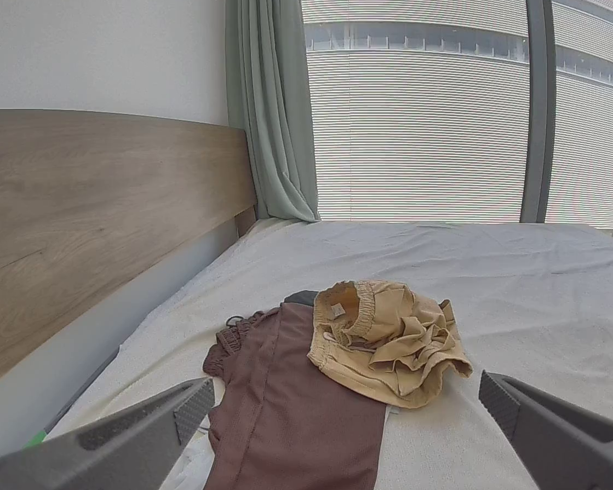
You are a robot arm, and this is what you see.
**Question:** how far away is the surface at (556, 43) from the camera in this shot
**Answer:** 0.994 metres.

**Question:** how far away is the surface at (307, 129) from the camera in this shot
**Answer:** 1.324 metres.

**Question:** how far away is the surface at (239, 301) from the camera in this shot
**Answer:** 0.701 metres.

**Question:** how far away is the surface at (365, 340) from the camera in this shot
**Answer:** 0.467 metres.

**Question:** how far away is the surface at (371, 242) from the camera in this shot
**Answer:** 1.121 metres.

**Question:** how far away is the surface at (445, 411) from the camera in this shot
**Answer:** 0.365 metres.

